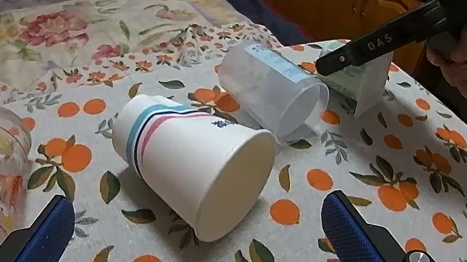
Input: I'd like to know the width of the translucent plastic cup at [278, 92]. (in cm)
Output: 5.2
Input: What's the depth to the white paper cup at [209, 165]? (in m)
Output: 0.143
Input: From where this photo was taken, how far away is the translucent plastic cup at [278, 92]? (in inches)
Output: 8.6
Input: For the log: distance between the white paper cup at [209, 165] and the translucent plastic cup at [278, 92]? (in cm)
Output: 9.9
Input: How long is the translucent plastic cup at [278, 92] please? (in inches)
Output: 3.5
